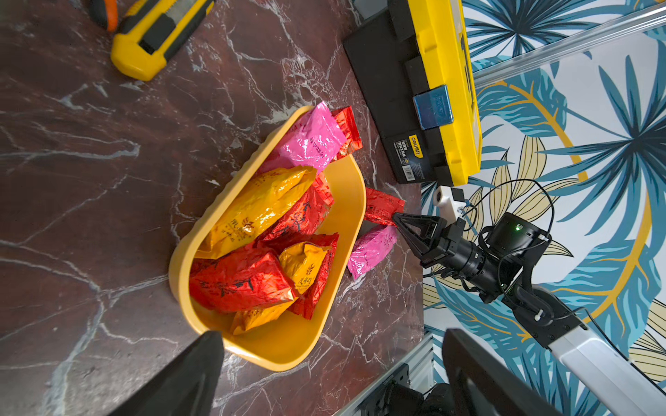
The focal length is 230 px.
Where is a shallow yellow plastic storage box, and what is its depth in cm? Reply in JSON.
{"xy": [276, 345], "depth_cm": 23.5}
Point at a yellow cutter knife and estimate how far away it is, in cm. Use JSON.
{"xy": [156, 28], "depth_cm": 19.0}
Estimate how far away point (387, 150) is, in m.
0.54
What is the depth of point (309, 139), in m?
0.25
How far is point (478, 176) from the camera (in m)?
0.70
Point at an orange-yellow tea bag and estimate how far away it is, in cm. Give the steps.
Location: (271, 191)
Opposite edges: (206, 258), (298, 166)
Apparent size = √((298 - 206)² + (258 - 166)²) = 130 px
True size ≈ 10.3 cm
Distance = focal length · true size / apparent size = 230 · 10.3 / 130 = 18.2 cm
